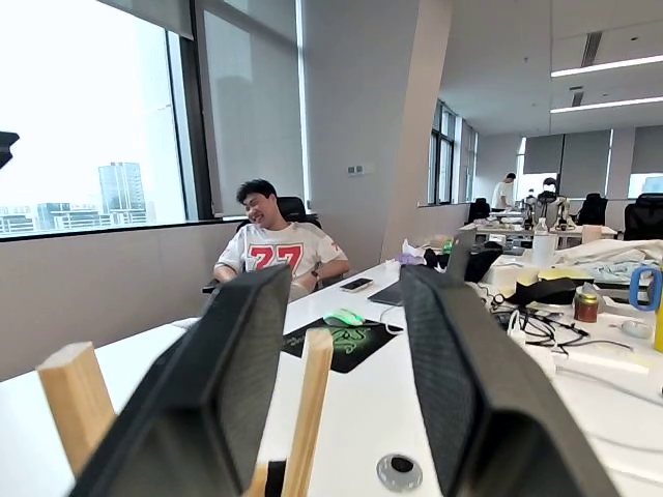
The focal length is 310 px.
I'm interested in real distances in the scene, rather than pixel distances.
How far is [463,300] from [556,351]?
78.1cm

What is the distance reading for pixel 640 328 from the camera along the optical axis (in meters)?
0.755

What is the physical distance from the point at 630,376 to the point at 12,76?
2.362 m

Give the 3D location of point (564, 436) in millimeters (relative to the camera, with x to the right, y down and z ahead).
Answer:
(34, 26, 47)

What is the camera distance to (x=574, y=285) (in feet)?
3.299

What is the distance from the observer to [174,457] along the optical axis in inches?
2.09

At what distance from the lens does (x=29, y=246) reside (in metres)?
1.303

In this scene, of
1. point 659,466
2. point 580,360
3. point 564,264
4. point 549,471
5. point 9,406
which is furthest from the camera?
point 564,264

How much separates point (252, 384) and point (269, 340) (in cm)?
1.3

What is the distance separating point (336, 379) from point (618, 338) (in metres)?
0.691

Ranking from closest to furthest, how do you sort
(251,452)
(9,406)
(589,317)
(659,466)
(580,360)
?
(251,452) < (659,466) < (9,406) < (580,360) < (589,317)

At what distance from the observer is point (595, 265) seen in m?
1.281

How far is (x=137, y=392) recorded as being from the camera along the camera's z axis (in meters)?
0.057

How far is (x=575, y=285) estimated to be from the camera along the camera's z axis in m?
1.011

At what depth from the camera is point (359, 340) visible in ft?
2.555

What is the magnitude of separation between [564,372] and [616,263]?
941 mm

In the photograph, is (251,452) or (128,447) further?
(251,452)

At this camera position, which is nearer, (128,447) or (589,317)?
(128,447)

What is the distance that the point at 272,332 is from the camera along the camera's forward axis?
0.082 meters

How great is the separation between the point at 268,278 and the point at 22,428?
0.653 metres

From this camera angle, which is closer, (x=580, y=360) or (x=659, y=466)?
(x=659, y=466)

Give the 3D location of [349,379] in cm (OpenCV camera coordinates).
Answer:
(2.2, 22.5, 60.2)

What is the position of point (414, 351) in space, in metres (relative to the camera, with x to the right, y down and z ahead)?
(0.021, 0.024, 0.084)
